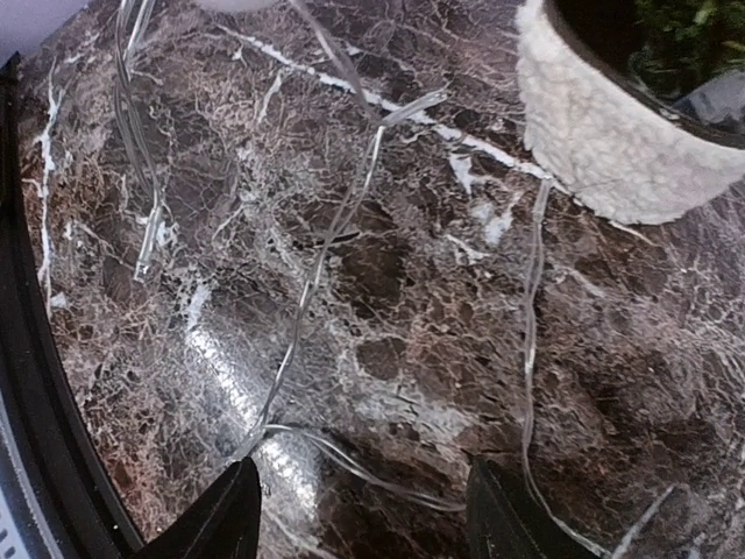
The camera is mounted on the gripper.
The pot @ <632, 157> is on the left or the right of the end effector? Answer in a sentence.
In the photo, the pot @ <632, 157> is found to the right of the gripper.

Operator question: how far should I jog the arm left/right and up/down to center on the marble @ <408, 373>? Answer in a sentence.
In the plane at right angles to the fingers, the tool must move to align with the marble @ <408, 373> by 1.5 cm right and 0.0 cm up.

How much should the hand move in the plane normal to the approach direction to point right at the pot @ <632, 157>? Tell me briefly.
The gripper should go 8.2 cm right and 7.8 cm up.

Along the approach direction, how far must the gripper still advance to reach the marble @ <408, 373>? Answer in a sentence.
The along-axis distance from the fingertips to the marble @ <408, 373> works out to 4.6 cm.

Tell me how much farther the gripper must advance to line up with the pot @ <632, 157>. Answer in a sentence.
Along the tool axis, the pot @ <632, 157> sits beyond the tool tip by 4.4 cm.

